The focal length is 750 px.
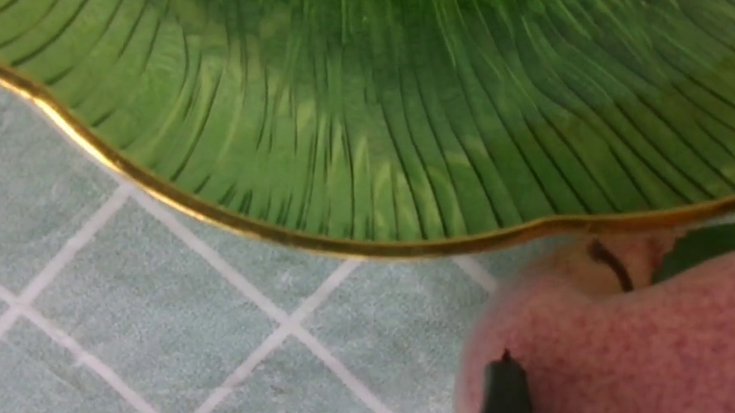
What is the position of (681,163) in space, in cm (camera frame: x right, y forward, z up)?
(6.1, 14.2, 0.9)

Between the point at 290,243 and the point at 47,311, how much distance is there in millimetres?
76

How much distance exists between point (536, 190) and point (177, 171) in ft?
0.224

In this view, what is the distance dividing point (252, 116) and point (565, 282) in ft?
0.231

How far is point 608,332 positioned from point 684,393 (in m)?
0.014

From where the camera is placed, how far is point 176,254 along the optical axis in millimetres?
177

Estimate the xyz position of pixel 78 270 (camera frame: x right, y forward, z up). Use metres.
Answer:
(-0.066, 0.180, -0.015)

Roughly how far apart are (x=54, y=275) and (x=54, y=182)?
2.2 cm

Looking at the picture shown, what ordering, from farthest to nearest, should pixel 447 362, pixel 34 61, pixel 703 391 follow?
pixel 447 362 > pixel 34 61 > pixel 703 391

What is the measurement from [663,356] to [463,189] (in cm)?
5.5

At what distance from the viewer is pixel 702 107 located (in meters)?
0.149

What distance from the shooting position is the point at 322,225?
14.3cm

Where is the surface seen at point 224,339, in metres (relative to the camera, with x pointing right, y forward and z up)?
(-0.034, 0.181, -0.032)

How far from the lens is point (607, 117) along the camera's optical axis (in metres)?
0.155

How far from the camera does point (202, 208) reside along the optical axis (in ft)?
0.453

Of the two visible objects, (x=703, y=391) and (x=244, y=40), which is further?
(x=244, y=40)

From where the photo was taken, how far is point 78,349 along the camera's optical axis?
183 mm

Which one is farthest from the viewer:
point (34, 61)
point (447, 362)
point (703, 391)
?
point (447, 362)

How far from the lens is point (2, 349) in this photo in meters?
0.184

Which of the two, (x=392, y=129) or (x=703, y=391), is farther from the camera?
(x=392, y=129)

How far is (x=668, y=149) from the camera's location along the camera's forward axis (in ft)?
0.479

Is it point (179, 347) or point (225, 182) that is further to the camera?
point (179, 347)

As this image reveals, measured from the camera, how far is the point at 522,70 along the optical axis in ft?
0.529
